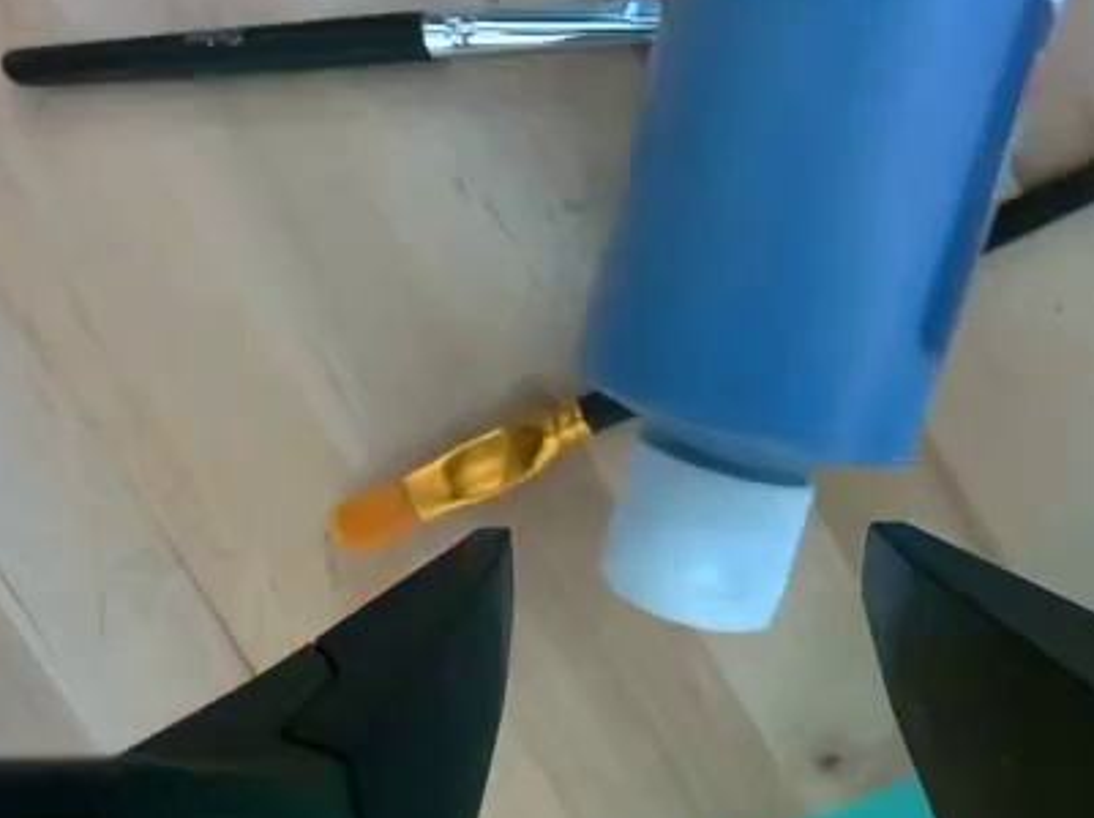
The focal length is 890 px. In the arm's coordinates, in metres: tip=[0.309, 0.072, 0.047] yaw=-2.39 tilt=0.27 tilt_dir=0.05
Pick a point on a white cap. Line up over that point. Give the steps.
White cap: at (705, 524)
Going straight down, the gripper lands at: (717, 549)
Offset right in the picture ≈ -0.002 m
Offset up in the picture ≈ 0.003 m
Picture right, in the arm's axes = (cos(yaw), sin(yaw)) = (cos(-2.39), sin(-2.39)) = (-0.731, -0.683)
Picture up, in the arm's axes = (-sin(yaw), cos(yaw)) = (0.683, -0.731)
Move = offset right × picture right + offset up × picture up = -0.002 × (-0.731, -0.683) + 0.003 × (0.683, -0.731) = (0.004, -0.001) m
Goal = tip + move = (0.309, 0.072) + (0.004, -0.001) = (0.313, 0.071) m
Distance to move = √(0.004² + (-0.001)²) = 0.004 m
Lined up already (within 0.02 m)? 0.004 < 0.02, so yes
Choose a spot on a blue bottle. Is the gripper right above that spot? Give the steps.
Blue bottle: at (844, 55)
Going straight down, the gripper lands at: (717, 549)
Offset right in the picture ≈ 0.014 m
Offset up in the picture ≈ 0.061 m
Picture right, in the arm's axes = (cos(yaw), sin(yaw)) = (cos(-2.39), sin(-2.39)) = (-0.731, -0.683)
Picture up, in the arm's axes = (-sin(yaw), cos(yaw)) = (0.683, -0.731)
Move = offset right × picture right + offset up × picture up = 0.014 × (-0.731, -0.683) + 0.061 × (0.683, -0.731) = (0.031, -0.054) m
Goal = tip + move = (0.309, 0.072) + (0.031, -0.054) = (0.340, 0.018) m
Distance to move = √(0.031² + (-0.054)²) = 0.062 m
Lined up (within 0.02 m)? 0.062 ≥ 0.02, so no
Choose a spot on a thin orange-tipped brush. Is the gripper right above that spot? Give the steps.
Thin orange-tipped brush: at (506, 456)
Going straight down, the gripper lands at: (717, 549)
Offset right in the picture ≈ -0.042 m
Offset up in the picture ≈ 0.001 m
Picture right, in the arm's axes = (cos(yaw), sin(yaw)) = (cos(-2.39), sin(-2.39)) = (-0.731, -0.683)
Picture up, in the arm's axes = (-sin(yaw), cos(yaw)) = (0.683, -0.731)
Move = offset right × picture right + offset up × picture up = -0.042 × (-0.731, -0.683) + 0.001 × (0.683, -0.731) = (0.031, 0.028) m
Goal = tip + move = (0.309, 0.072) + (0.031, 0.028) = (0.340, 0.100) m
Distance to move = √(0.031² + 0.028²) = 0.042 m
Lined up (within 0.02 m)? 0.042 ≥ 0.02, so no
